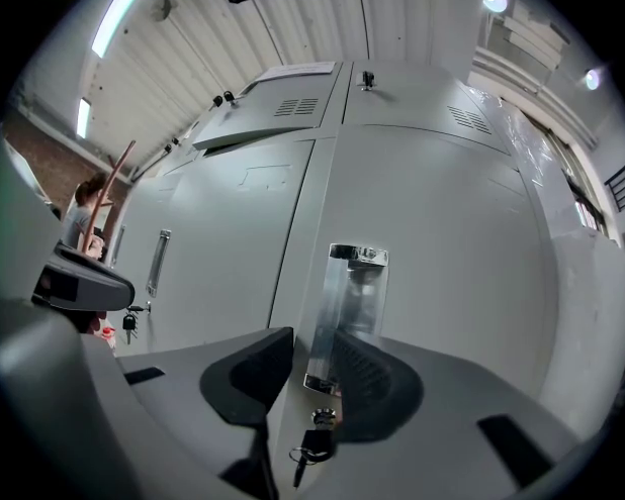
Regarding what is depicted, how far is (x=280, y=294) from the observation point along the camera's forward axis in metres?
0.13

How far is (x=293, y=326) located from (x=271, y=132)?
10.52 inches

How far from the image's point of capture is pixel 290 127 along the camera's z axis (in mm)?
194

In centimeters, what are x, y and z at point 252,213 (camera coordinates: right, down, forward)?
(-6.7, -4.1, 16.3)

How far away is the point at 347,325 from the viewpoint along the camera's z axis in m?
0.11

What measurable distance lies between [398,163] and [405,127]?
75mm

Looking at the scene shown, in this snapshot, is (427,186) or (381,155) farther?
(381,155)

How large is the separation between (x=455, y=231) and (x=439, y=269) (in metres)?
0.04

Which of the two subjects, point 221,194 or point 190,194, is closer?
point 221,194

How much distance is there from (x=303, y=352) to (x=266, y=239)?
0.351 feet

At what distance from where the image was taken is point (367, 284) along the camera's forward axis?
4.20 inches

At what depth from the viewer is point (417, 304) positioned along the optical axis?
97 millimetres

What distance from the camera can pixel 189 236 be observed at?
0.596 feet

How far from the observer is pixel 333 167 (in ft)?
0.50

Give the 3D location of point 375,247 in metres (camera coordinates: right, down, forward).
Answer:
(0.051, -0.002, 0.118)

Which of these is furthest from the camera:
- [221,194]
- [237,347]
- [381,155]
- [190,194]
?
[190,194]

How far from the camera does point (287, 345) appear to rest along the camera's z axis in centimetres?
9.2
